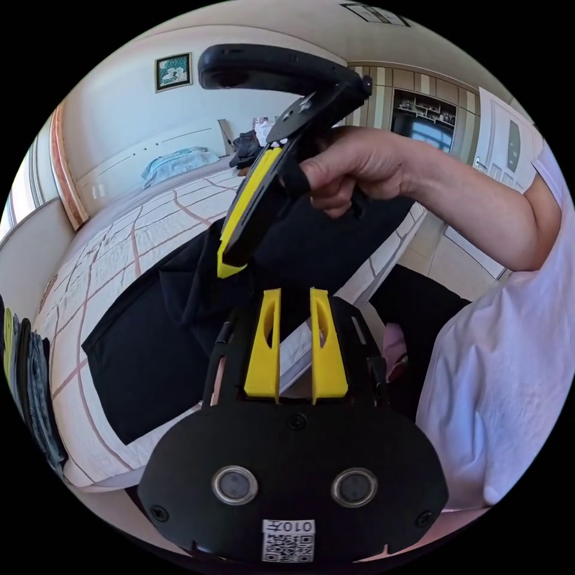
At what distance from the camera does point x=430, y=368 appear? about 25cm
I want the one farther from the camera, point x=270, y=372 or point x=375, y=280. point x=375, y=280
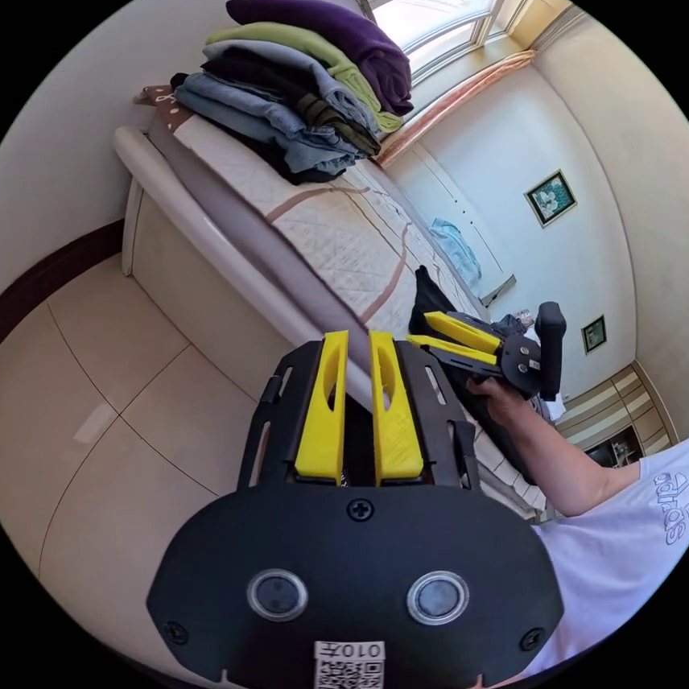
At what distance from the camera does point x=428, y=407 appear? about 8cm
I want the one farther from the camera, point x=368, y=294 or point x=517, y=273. point x=517, y=273
